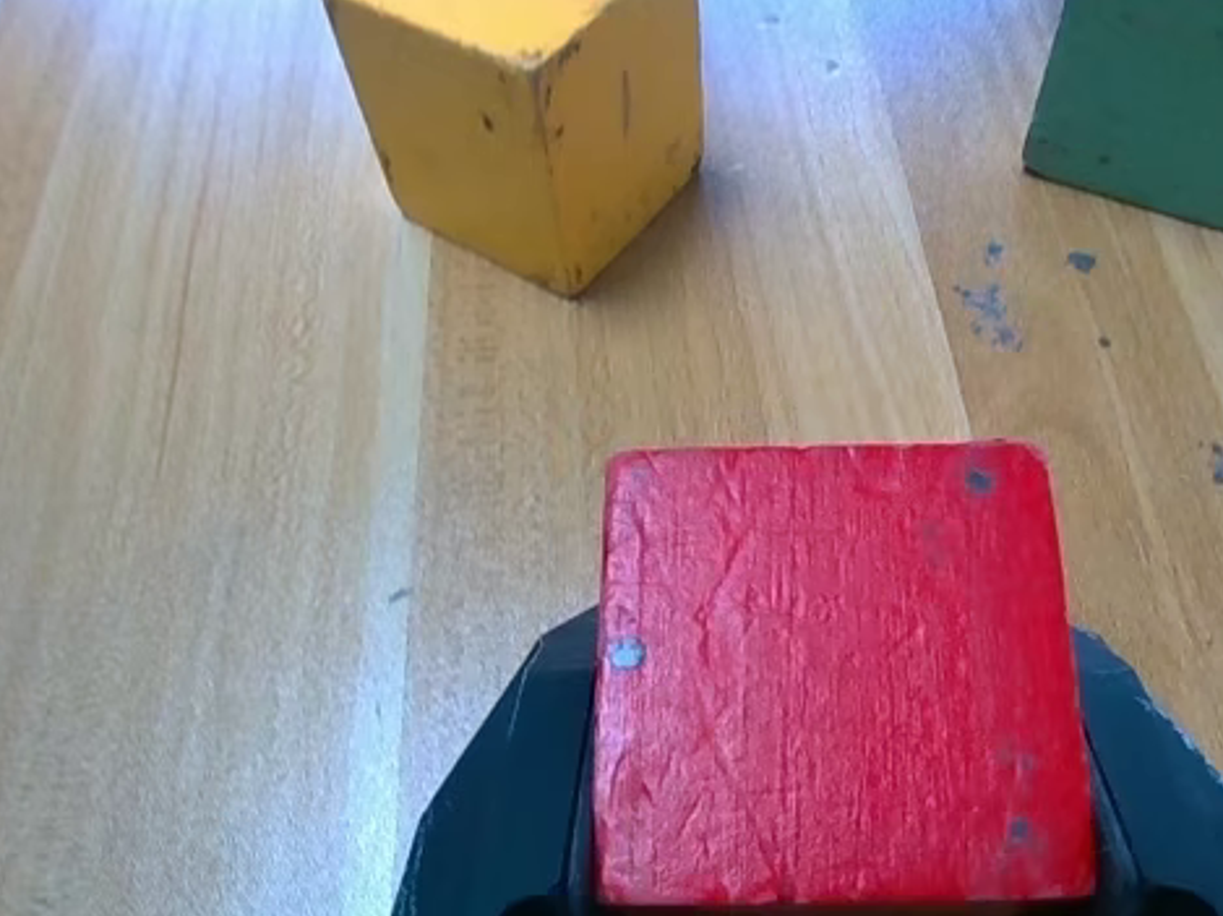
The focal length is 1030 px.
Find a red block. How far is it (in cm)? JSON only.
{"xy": [833, 671], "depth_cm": 8.0}
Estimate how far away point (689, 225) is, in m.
0.173
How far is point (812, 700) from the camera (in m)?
0.080
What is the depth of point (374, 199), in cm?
17.8
